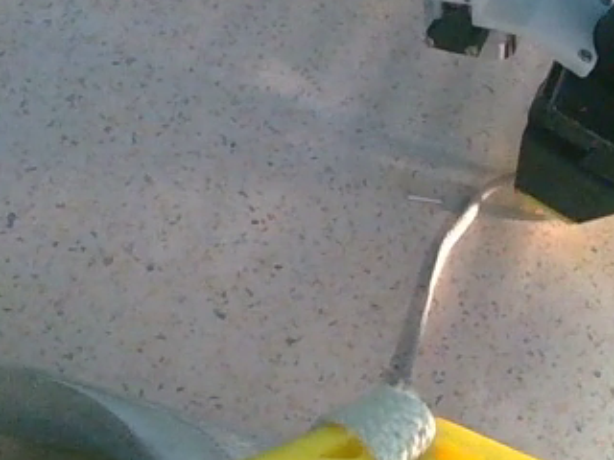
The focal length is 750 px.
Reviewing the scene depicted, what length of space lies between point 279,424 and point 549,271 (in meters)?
0.15

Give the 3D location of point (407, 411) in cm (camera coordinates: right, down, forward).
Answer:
(1.2, 2.1, 8.8)

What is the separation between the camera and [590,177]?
30.7 centimetres

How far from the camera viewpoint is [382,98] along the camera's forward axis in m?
0.40

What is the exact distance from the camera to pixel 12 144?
1.139ft

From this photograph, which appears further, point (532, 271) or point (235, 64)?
point (235, 64)

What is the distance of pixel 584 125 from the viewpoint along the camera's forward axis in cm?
28.4

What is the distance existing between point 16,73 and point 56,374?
0.15 m

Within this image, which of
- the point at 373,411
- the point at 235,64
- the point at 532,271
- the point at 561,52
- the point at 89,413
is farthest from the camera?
the point at 235,64

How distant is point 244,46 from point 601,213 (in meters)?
0.20

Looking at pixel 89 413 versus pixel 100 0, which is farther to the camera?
pixel 100 0

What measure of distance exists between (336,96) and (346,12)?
63 mm

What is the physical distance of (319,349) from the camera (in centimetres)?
32.5

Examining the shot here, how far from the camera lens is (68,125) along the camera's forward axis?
1.170ft

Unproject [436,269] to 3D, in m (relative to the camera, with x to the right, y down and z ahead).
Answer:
(0.062, 0.018, 0.352)

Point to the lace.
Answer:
(438, 273)

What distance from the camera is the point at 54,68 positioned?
0.37 m

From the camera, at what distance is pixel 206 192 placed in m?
0.35
